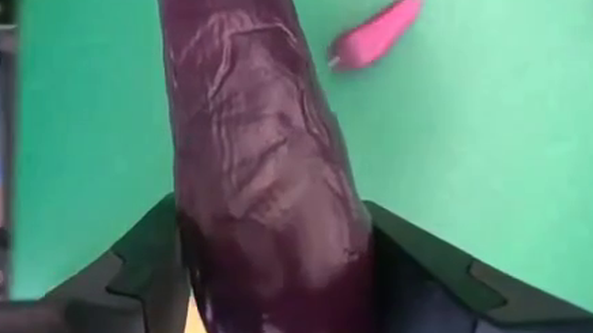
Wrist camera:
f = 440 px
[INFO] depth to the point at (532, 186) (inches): 10.6
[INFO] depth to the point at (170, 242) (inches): 3.1
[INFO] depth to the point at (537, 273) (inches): 11.1
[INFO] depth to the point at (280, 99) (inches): 3.3
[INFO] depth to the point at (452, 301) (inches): 2.8
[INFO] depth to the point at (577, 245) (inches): 10.7
